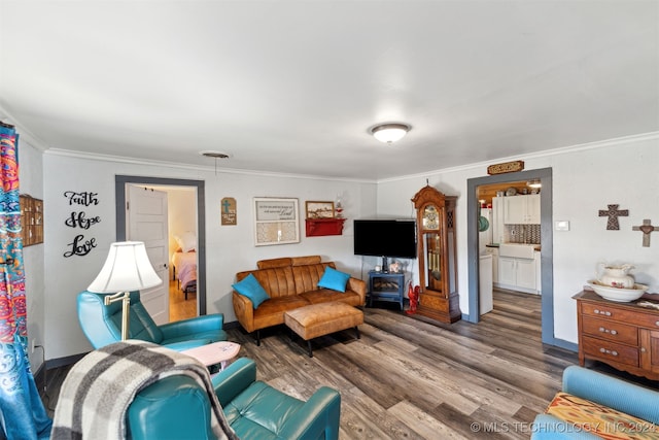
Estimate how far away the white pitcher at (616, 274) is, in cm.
261.5
